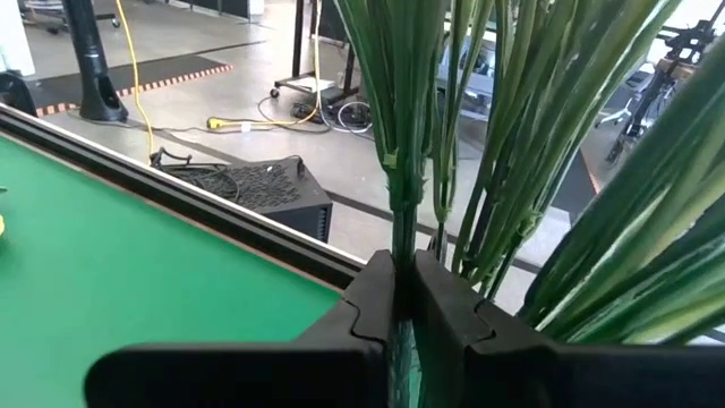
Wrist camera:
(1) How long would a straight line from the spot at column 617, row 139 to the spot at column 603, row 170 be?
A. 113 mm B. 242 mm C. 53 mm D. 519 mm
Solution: D.
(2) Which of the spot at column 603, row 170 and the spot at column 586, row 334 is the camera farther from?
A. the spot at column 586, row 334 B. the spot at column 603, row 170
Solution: B.
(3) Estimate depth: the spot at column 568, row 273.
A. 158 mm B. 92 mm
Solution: B.
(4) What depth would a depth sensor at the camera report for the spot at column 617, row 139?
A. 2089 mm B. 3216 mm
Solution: B.
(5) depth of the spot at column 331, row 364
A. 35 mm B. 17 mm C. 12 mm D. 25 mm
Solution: A.
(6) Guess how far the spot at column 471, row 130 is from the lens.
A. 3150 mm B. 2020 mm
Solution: A.
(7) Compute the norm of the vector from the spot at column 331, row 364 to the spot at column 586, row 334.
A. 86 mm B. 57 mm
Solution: A.
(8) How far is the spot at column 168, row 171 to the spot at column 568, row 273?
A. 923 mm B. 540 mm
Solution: A.
